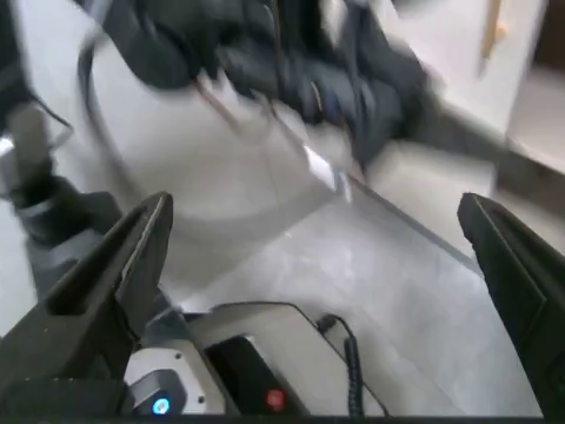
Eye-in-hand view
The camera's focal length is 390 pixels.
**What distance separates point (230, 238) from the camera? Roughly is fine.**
41 in

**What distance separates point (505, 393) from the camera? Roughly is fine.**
28 in

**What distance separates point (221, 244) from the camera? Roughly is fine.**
40 in

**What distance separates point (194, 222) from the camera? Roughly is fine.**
37 in

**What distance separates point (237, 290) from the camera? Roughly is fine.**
40 in

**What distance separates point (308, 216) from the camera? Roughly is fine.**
43 in

